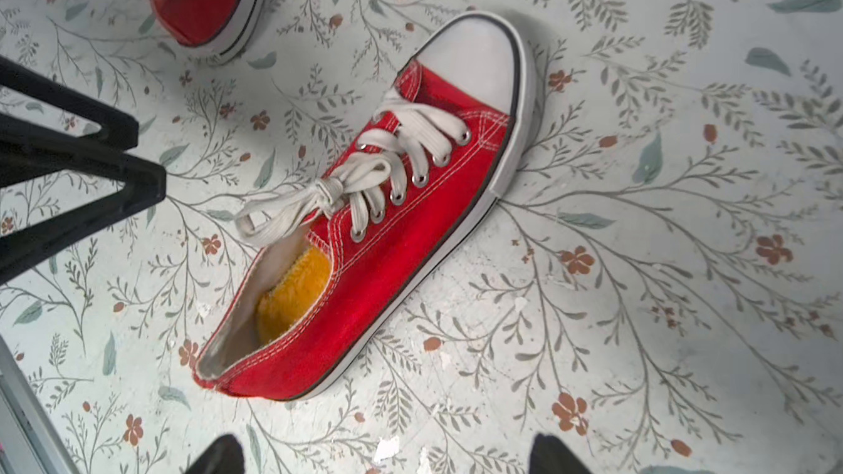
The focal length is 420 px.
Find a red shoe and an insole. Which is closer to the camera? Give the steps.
Red shoe: at (365, 230), depth ≈ 21.0 cm
Insole: at (286, 302), depth ≈ 23.5 cm
Depths: 21.0 < 23.5
Answer: red shoe
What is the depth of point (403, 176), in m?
0.22
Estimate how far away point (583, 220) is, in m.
0.24
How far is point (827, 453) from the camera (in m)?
0.19
